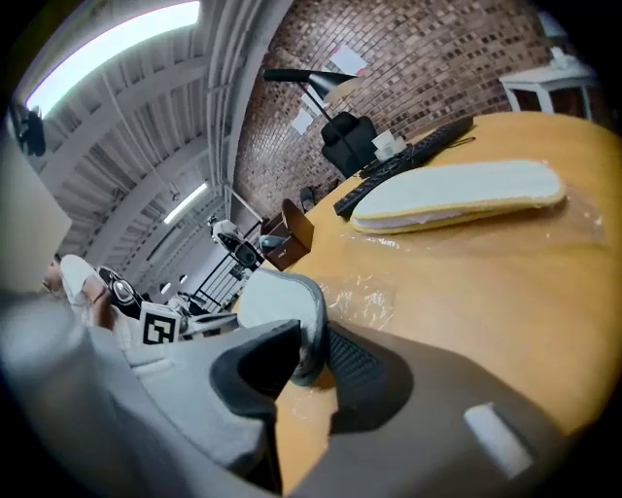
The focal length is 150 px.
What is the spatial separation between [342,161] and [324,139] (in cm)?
26.3

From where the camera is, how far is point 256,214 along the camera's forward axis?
14.462 feet

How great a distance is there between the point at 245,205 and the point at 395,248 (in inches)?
191.45

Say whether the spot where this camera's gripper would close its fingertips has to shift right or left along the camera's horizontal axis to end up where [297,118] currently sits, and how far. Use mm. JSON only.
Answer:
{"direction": "left", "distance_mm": 175}

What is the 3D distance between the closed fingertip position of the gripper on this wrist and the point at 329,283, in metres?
0.101

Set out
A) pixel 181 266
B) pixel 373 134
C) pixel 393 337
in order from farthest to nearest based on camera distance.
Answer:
pixel 181 266
pixel 373 134
pixel 393 337

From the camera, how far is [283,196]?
3.023 m

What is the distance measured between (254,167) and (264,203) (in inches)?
43.81

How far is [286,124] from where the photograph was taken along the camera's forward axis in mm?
1593

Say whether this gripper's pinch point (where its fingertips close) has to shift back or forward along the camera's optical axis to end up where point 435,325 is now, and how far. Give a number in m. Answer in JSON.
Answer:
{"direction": "back", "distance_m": 0.028}

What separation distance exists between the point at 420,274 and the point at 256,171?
11.274ft

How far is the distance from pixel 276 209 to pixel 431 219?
12.483 feet

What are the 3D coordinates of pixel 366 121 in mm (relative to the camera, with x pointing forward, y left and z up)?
(948, -450, 1059)

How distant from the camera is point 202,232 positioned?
4.204 metres

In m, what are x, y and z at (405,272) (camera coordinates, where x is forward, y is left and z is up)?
(0.129, -0.091, -0.024)

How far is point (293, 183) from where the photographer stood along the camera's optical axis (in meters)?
2.510

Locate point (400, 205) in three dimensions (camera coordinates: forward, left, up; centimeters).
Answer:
(15.1, -10.2, 4.9)

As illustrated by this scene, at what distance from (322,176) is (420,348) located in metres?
2.265

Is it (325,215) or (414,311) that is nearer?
(414,311)

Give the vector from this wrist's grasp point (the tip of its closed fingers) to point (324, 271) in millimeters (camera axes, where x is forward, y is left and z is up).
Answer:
(129, -26, 15)

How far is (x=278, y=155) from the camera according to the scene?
2.132 m

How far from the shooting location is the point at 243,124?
191.6cm

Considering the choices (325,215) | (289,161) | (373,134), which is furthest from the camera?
(289,161)

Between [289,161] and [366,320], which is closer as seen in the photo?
[366,320]

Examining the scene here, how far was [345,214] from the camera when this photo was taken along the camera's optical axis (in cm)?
30.5

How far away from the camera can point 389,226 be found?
0.171 m

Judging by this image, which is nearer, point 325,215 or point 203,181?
point 325,215
